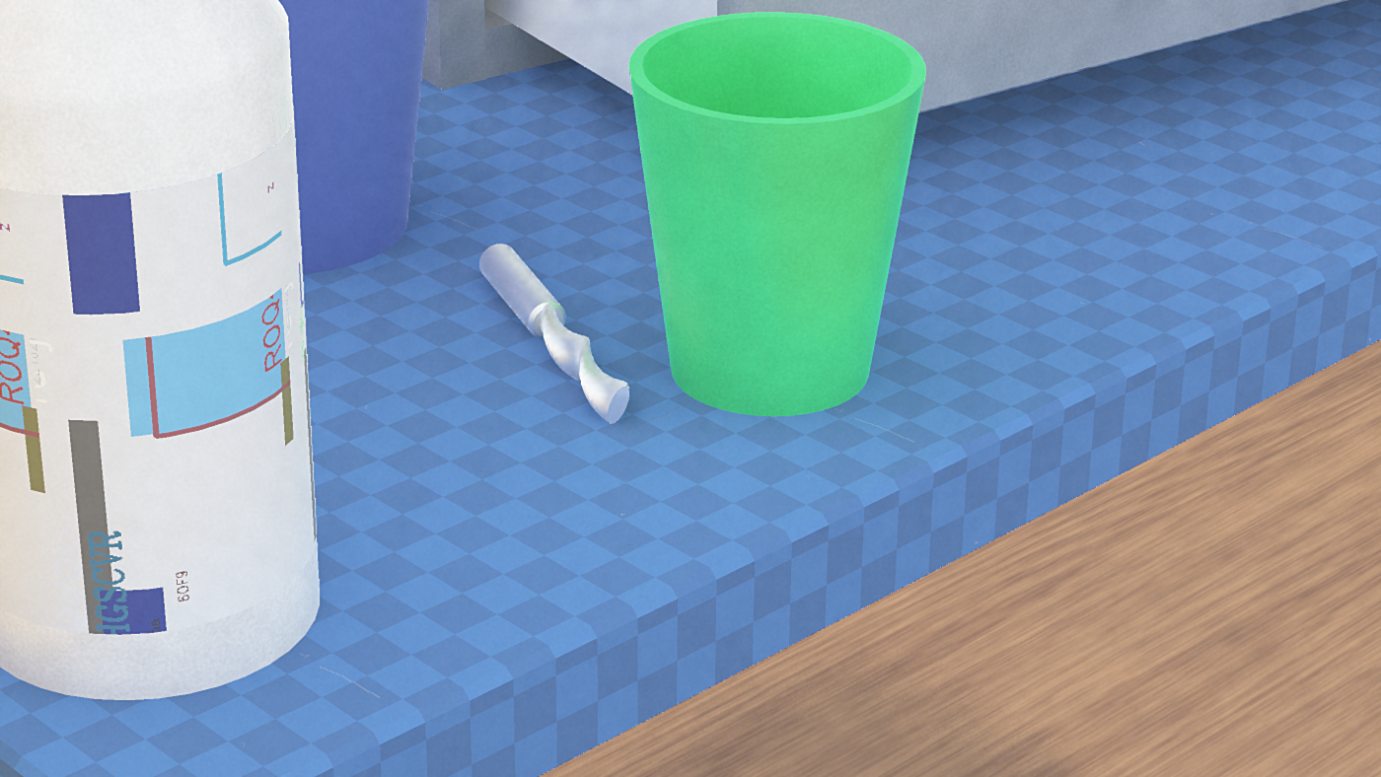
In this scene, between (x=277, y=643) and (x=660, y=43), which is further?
(x=660, y=43)

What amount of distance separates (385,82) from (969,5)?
0.163 m

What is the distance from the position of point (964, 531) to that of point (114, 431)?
8.41 inches

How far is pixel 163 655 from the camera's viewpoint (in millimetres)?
589

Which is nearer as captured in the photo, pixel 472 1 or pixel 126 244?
pixel 126 244

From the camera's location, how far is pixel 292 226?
1.894 feet

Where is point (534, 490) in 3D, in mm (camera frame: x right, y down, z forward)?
(-34, 22, 666)

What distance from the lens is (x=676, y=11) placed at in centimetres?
79.6

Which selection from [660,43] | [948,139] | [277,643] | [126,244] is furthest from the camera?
[948,139]

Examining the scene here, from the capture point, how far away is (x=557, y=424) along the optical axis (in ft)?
2.271

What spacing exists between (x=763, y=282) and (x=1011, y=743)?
3.554 ft

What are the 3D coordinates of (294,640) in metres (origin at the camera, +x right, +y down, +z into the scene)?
(-0.079, 0.050, 0.610)

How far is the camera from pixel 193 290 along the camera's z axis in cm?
55.7

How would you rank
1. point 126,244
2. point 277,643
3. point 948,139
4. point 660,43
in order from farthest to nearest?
point 948,139, point 660,43, point 277,643, point 126,244

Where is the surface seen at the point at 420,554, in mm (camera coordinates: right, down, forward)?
(-56, 35, 641)

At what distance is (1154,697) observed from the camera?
5.794ft

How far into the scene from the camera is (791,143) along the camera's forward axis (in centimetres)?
65.5

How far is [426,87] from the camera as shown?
0.867 meters

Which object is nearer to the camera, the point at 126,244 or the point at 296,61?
the point at 126,244

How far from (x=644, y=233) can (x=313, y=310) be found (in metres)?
0.092

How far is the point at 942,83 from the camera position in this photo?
0.813m

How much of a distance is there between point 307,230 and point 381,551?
0.444 feet

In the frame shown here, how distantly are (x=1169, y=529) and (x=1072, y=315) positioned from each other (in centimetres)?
121.3
